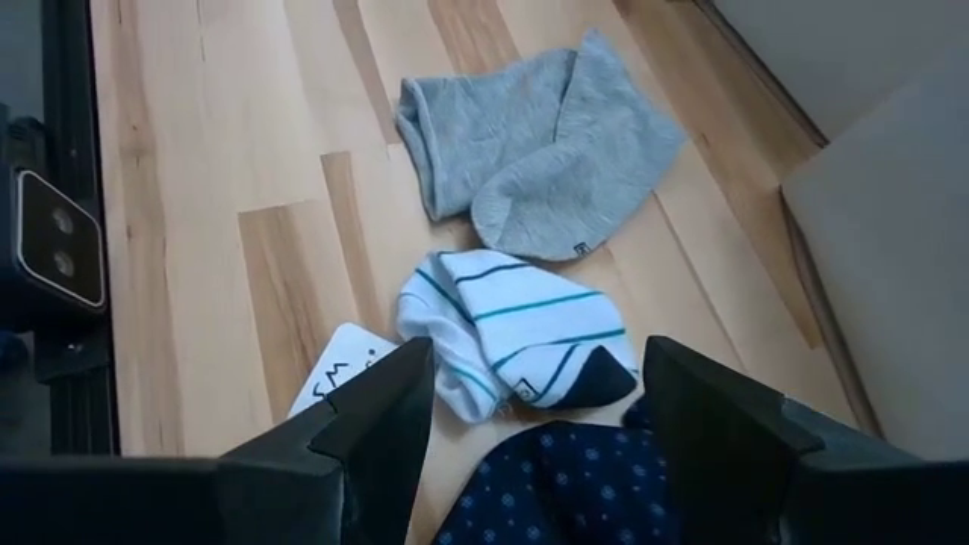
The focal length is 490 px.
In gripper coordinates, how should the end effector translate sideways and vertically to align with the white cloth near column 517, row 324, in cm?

right: 0.1; down: 3.6

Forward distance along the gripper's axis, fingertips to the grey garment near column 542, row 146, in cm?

18.3

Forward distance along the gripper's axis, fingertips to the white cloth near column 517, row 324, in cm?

9.0

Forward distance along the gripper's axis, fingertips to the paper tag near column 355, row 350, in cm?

8.9

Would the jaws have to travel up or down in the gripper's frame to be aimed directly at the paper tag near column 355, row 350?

down

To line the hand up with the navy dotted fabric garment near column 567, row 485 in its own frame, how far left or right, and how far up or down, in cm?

right: 1.8; down: 8.2

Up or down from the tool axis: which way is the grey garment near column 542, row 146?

up

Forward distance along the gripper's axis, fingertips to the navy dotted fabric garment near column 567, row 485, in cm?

4.7

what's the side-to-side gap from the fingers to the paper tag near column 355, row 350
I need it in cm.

left: 6.8

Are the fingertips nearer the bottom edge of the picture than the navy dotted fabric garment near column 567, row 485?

no

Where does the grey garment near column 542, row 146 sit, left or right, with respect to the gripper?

right

